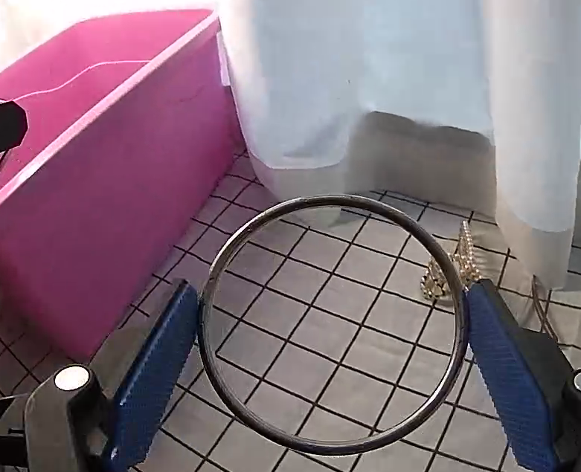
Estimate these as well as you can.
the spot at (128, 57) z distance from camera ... 50.4 cm
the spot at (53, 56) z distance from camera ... 47.3 cm
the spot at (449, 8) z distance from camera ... 32.0 cm
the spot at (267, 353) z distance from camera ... 36.2 cm
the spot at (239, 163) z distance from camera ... 54.0 cm
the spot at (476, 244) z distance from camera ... 40.0 cm
